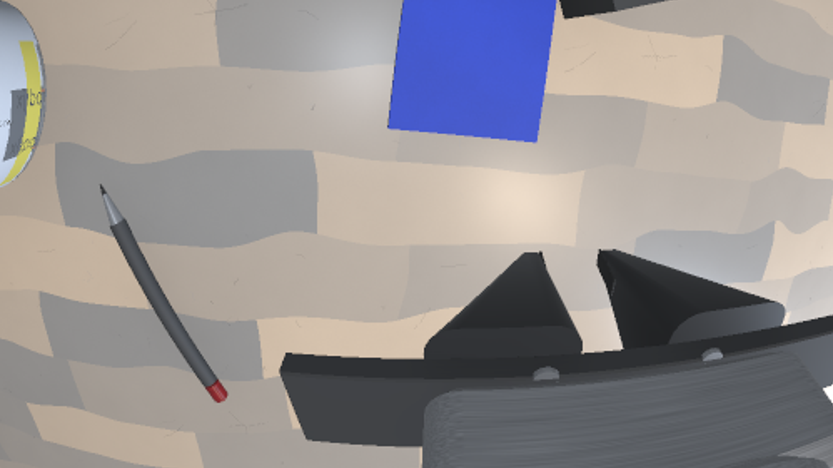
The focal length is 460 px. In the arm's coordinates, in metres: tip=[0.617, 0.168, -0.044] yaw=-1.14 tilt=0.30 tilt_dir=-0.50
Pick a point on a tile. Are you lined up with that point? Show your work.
Tile: pixel (471, 57)
Going straight down, the gripper lands at: (510, 207)
Offset right in the image ≈ -0.017 m
Offset up in the image ≈ 0.057 m
Image right, in the arm's axes = (cos(yaw), sin(yaw)) = (cos(-1.14), sin(-1.14)) = (0.418, -0.909)
Image up, in the arm's axes = (-sin(yaw), cos(yaw)) = (0.909, 0.418)
Move = offset right × image right + offset up × image up = -0.017 × (0.418, -0.909) + 0.057 × (0.909, 0.418) = (0.045, 0.039) m
New position = tip + move = (0.617, 0.168) + (0.045, 0.039) = (0.662, 0.207) m
Length of the move = √(0.045² + 0.039²) = 0.060 m
Lined up (within 0.02 m)? 0.060 ≥ 0.02, so no
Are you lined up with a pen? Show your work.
Pen: pixel (161, 301)
Going straight down, the gripper lands at: (510, 207)
Offset right in the image ≈ -0.139 m
Offset up in the image ≈ -0.024 m
Image right, in the arm's axes = (cos(yaw), sin(yaw)) = (cos(-1.14), sin(-1.14)) = (0.418, -0.909)
Image up, in the arm's axes = (-sin(yaw), cos(yaw)) = (0.909, 0.418)
Move = offset right × image right + offset up × image up = -0.139 × (0.418, -0.909) + (-0.024) × (0.909, 0.418) = (-0.080, 0.116) m
New position = tip + move = (0.617, 0.168) + (-0.080, 0.116) = (0.537, 0.284) m
Length of the move = √((-0.080)² + 0.116²) = 0.141 m
Lined up (within 0.02 m)? 0.141 ≥ 0.02, so no
